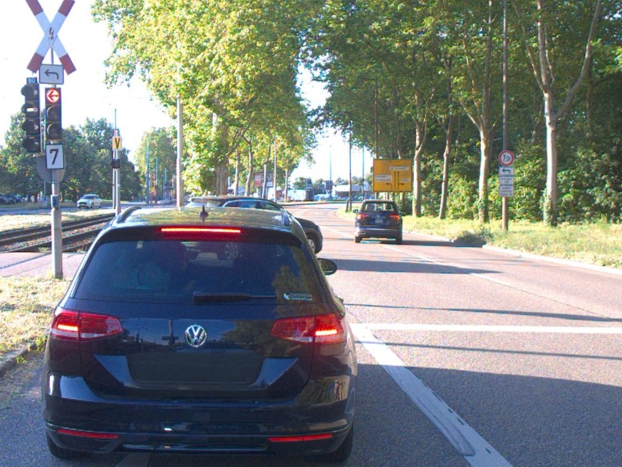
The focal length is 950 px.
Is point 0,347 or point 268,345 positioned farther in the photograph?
point 0,347

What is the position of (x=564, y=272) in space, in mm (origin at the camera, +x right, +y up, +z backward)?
(5661, -831, -21753)

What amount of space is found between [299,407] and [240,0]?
32.0 meters

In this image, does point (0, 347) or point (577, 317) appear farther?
point (577, 317)

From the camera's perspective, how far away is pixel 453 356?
31.5 feet

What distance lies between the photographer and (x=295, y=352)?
4776 millimetres

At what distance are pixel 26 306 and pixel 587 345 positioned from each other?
22.0ft

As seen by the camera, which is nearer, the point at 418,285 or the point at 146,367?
the point at 146,367

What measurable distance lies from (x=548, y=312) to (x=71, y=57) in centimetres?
835

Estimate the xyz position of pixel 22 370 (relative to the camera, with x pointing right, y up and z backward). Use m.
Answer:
(-2.52, -1.14, -8.16)

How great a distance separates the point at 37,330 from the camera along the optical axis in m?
9.85

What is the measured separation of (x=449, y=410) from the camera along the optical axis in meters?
7.20

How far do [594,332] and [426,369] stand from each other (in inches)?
140

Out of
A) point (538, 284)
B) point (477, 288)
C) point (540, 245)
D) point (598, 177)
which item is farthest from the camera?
point (598, 177)

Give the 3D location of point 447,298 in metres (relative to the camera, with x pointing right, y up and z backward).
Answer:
(2.16, -0.98, -15.34)

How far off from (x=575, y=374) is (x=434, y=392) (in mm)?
1713

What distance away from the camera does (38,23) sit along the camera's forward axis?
15006 millimetres

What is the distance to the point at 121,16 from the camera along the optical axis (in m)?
60.7

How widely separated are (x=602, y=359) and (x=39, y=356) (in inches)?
218

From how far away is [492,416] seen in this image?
713cm

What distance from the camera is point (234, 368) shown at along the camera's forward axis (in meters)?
4.75

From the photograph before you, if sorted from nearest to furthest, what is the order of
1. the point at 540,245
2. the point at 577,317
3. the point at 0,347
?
the point at 0,347 < the point at 577,317 < the point at 540,245

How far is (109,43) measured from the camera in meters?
61.0
